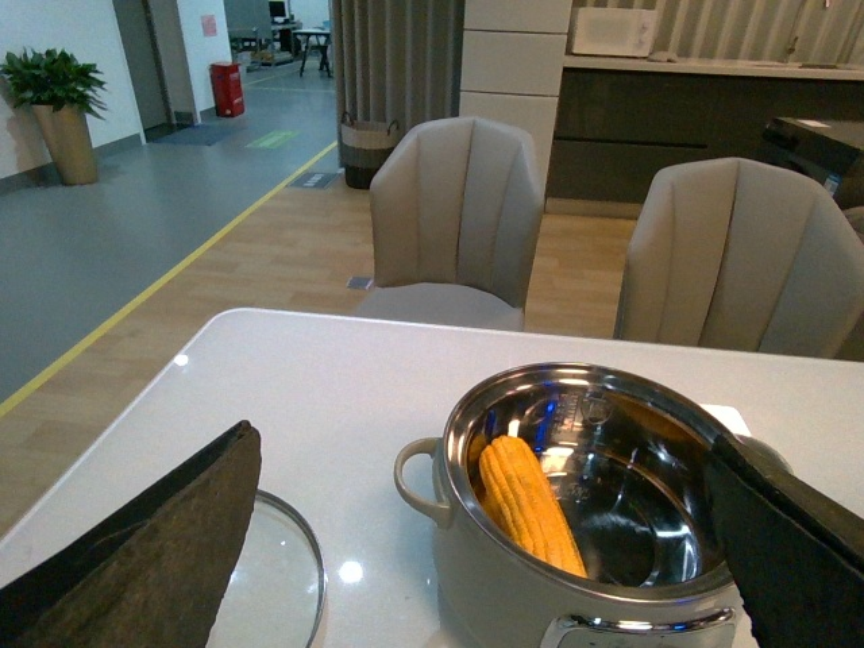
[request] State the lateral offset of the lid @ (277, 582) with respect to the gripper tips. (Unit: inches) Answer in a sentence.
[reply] I'd say 5.4 in left.
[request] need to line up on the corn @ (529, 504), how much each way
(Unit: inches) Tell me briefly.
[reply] About 2.5 in right and 9.4 in down.
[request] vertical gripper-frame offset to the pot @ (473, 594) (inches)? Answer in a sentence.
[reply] Go 10.9 in down.
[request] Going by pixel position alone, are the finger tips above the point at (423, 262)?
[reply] No.
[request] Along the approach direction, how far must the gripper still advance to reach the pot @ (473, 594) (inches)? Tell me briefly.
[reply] About 6.1 in along the axis.
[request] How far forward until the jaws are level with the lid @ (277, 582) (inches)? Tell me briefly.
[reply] The lid @ (277, 582): 8.2 in.
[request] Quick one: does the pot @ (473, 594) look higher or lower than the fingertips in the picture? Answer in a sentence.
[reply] In the picture, the pot @ (473, 594) appears lower than the fingertips.
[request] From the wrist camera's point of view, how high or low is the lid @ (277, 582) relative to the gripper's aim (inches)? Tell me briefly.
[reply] Just 13.3 in down.
